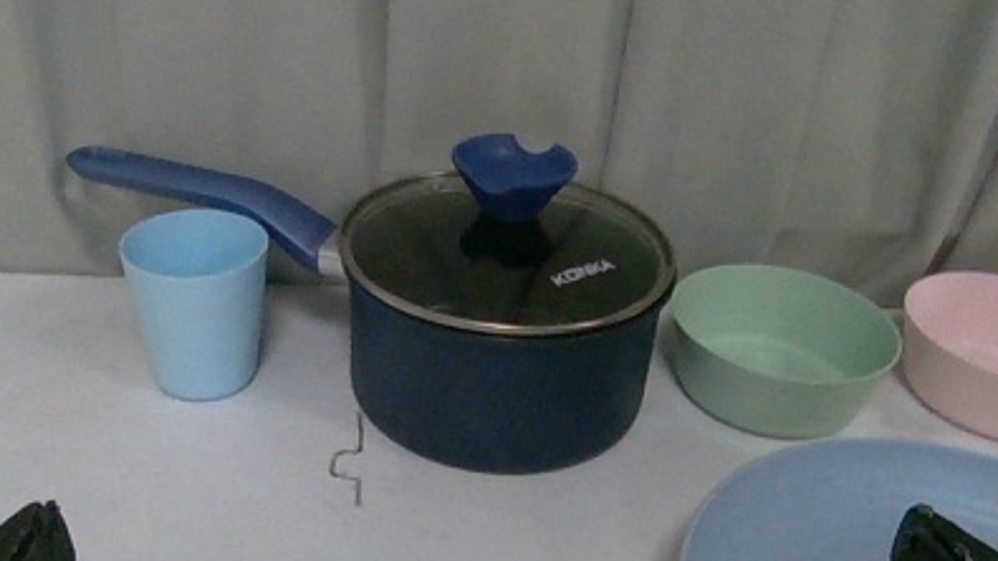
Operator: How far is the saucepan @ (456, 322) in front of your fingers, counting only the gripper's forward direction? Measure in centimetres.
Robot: 31.5 centimetres
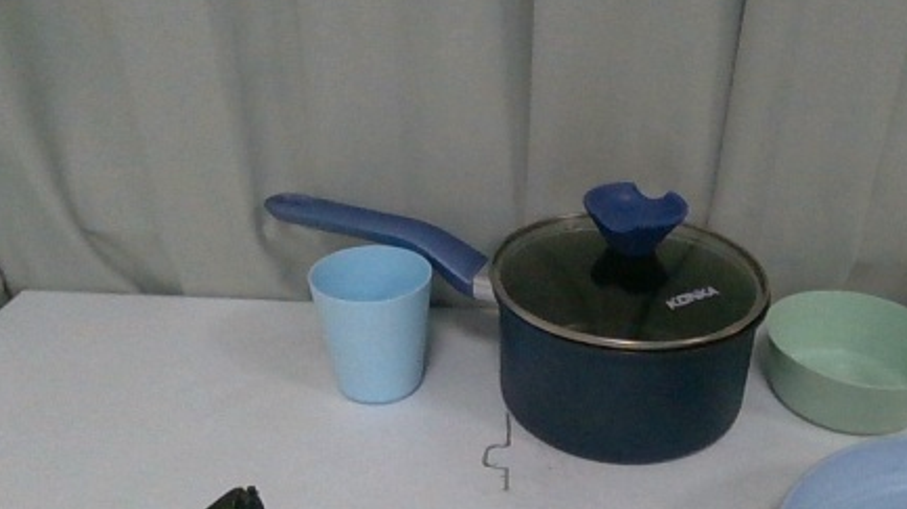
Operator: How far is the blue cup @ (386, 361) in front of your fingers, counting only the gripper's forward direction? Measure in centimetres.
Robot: 36.9 centimetres
